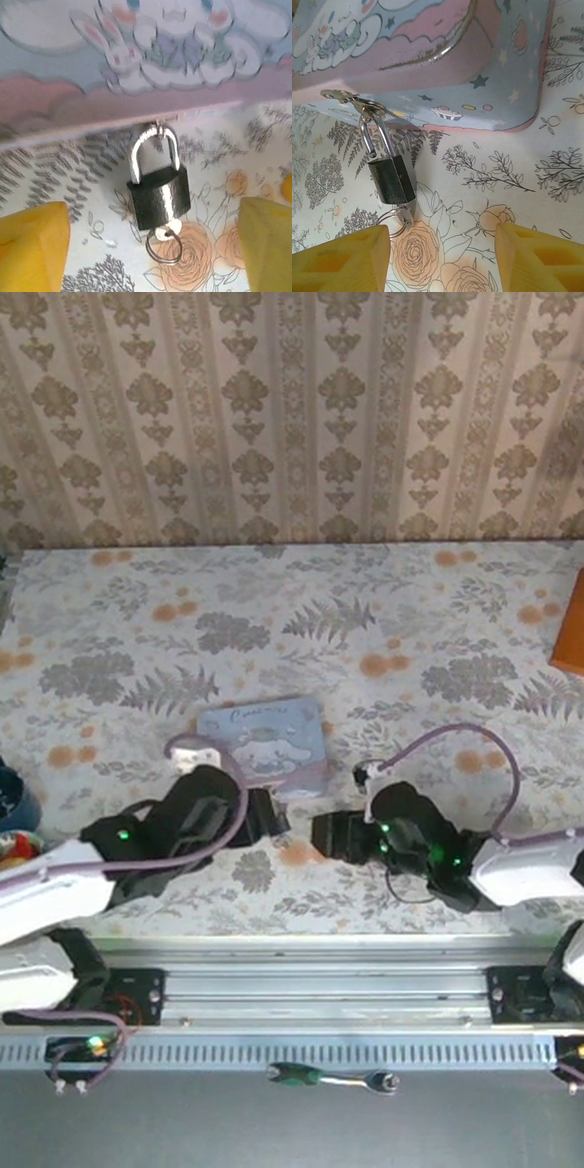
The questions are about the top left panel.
Tell me how long the small dark padlock at (159, 191) is, end to end. Tell me briefly.
Roughly 51 mm at its longest.
Not the length, the width: how wide is the small dark padlock at (159, 191)? Tell me briefly.
Around 32 mm, I'd say.
Estimate how far from the lens the small dark padlock at (159, 191) is. Tell me briefly.
The depth is 157 mm.
